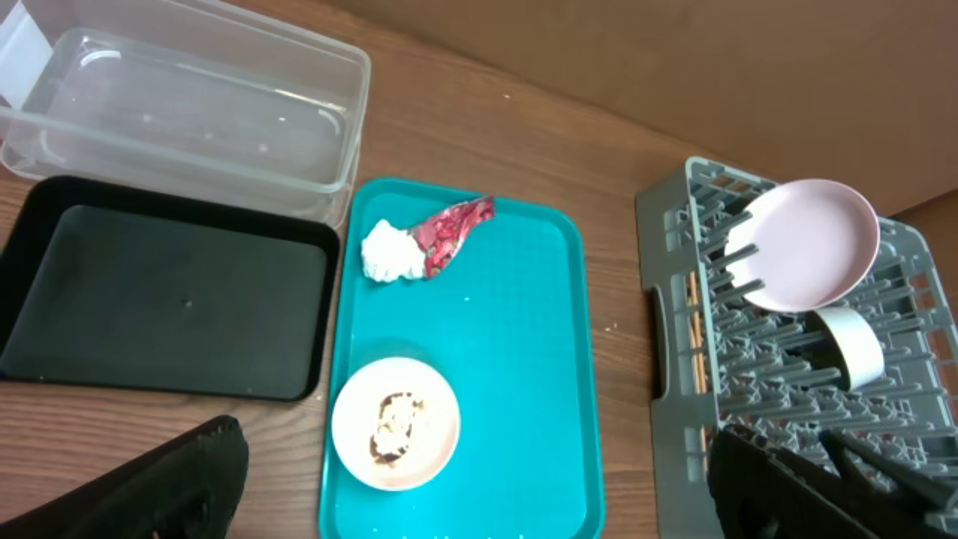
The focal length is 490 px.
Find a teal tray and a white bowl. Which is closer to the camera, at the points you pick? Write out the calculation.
Teal tray: pixel (490, 321), depth ≈ 58.0 cm
White bowl: pixel (394, 375), depth ≈ 48.3 cm
Depths: 48.3 < 58.0
Answer: white bowl
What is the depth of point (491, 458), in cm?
52.3
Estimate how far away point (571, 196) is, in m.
0.70
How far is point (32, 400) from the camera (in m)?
0.41
